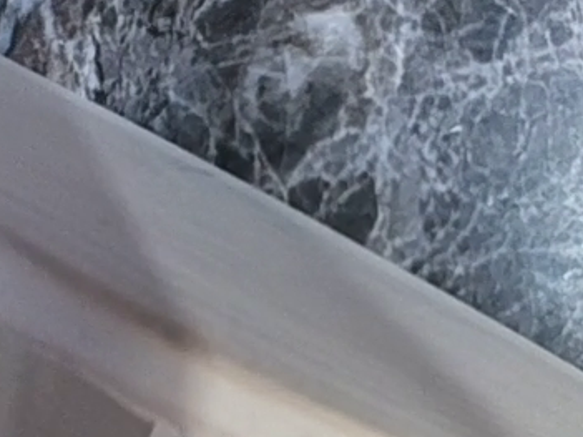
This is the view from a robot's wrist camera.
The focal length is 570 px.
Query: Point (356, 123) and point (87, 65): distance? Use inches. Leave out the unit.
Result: 1.7
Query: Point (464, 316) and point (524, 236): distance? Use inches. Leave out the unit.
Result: 0.6
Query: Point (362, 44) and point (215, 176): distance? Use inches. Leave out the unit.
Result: 1.1
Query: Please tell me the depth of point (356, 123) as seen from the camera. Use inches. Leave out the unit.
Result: 3.3
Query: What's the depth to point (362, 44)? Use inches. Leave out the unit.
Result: 3.2
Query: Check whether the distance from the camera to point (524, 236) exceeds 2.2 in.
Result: Yes
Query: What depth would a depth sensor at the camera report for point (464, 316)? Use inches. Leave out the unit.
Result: 3.3
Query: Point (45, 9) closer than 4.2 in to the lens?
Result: Yes
